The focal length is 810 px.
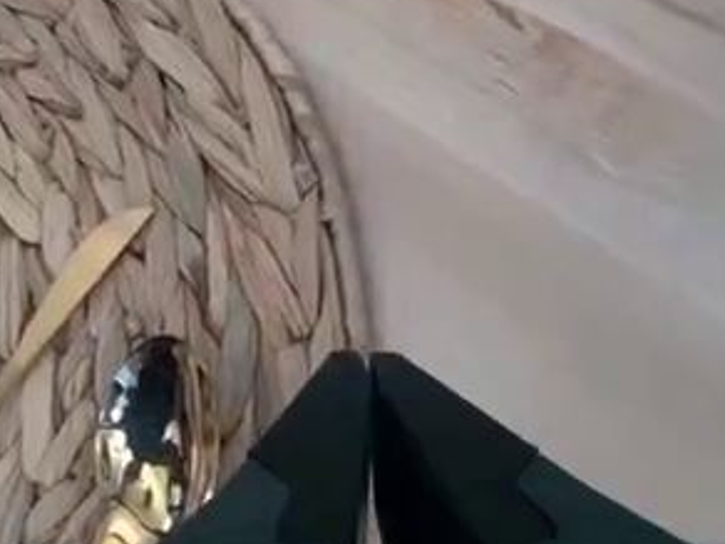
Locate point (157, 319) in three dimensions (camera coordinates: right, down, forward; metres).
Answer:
(-0.060, 0.014, 0.233)

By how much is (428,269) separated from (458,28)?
0.236 feet

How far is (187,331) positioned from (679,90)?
0.149 meters

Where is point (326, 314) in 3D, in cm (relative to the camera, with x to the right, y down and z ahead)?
(-1.0, 1.2, 22.3)

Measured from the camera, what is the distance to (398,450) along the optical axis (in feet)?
0.284

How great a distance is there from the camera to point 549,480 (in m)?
0.072

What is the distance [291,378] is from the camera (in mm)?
220

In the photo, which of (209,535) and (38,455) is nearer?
(209,535)

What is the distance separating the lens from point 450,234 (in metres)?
0.228

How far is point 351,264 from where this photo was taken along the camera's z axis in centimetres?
22.7

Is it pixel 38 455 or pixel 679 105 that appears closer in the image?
pixel 679 105

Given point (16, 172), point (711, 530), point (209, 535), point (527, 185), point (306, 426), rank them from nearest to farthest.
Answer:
point (209, 535), point (306, 426), point (711, 530), point (527, 185), point (16, 172)

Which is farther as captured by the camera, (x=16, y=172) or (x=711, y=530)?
(x=16, y=172)

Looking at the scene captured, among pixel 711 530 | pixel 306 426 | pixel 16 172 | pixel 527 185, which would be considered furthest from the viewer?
pixel 16 172

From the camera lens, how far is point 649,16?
0.223 metres

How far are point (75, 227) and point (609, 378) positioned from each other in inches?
6.33

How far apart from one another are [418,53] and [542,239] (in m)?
0.067

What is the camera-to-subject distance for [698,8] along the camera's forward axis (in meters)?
0.220

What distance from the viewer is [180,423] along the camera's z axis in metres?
0.201

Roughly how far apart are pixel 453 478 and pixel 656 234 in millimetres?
159

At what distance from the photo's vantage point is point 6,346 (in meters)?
0.247

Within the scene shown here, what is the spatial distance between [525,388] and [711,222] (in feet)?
0.206

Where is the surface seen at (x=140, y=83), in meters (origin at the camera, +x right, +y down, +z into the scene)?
(-0.071, -0.060, 0.249)
